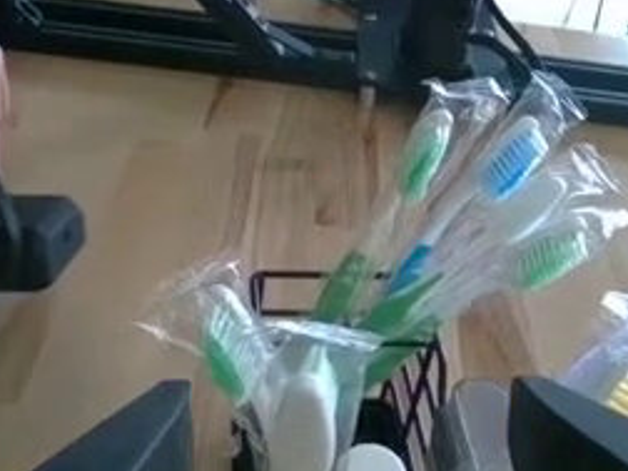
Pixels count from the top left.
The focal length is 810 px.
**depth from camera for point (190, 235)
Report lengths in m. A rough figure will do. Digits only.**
0.50

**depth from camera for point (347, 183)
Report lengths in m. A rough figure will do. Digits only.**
0.56

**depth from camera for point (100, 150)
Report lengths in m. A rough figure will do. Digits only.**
0.56

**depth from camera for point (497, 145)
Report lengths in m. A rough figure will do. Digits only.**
0.28

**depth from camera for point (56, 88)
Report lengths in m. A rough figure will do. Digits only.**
0.61

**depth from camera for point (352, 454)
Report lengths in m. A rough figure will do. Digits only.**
0.26

